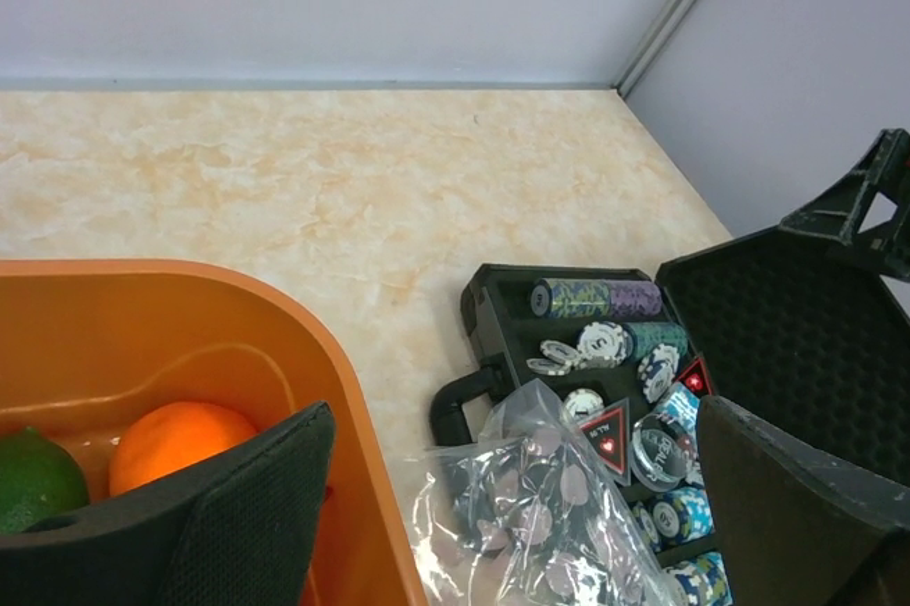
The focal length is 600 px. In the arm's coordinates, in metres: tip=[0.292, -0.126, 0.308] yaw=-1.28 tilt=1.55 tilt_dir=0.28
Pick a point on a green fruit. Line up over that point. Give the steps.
Green fruit: pixel (11, 482)
Where the gripper would land: (370, 576)
Offset right in the picture ≈ -0.155 m
Offset up in the picture ≈ 0.035 m
Picture right, in the arm's axes = (cos(yaw), sin(yaw)) = (cos(-1.28), sin(-1.28)) = (0.287, -0.958)
Picture up, in the arm's axes = (-sin(yaw), cos(yaw)) = (0.958, 0.287)
Move = offset right × picture right + offset up × picture up = -0.155 × (0.287, -0.958) + 0.035 × (0.958, 0.287) = (-0.011, 0.159) m
Goal = tip + move = (0.292, -0.126) + (-0.011, 0.159) = (0.281, 0.033) m
Length of the move = √((-0.011)² + 0.159²) = 0.159 m
Lined up before the move (within 0.02 m)? 0.159 ≥ 0.02, so no
